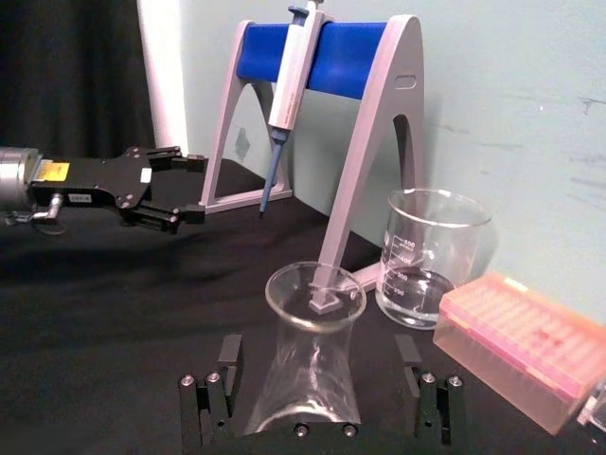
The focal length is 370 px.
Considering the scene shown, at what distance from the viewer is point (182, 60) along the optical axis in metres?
0.988

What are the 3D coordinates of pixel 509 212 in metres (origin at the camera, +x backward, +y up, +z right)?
(-0.360, 0.014, 0.203)

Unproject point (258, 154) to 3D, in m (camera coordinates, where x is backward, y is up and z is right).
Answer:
(-0.759, 0.150, -0.085)

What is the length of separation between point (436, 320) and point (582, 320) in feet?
0.382

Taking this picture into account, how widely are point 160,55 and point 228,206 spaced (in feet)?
1.999

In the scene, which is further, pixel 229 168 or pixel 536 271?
pixel 229 168

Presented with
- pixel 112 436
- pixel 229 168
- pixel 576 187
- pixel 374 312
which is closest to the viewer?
pixel 112 436

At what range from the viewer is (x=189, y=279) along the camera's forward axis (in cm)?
42.2

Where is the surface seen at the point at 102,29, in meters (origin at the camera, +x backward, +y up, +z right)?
(-0.868, 0.465, -0.465)

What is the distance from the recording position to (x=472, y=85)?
363 mm

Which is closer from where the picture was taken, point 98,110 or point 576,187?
point 576,187

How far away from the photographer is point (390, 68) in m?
0.312

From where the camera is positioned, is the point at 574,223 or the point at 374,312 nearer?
the point at 574,223

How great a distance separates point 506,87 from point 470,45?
0.185ft

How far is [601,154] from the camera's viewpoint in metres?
0.290

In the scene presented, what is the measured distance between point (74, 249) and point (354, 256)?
354 mm

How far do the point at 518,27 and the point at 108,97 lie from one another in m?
0.912

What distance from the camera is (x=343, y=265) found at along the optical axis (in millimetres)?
468

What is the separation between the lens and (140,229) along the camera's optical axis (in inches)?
20.34

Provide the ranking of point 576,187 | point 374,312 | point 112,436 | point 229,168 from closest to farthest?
1. point 112,436
2. point 576,187
3. point 374,312
4. point 229,168

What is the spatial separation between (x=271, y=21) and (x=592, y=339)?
609 mm

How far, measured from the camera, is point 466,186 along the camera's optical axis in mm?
392

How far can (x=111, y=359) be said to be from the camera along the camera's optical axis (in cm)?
31.2
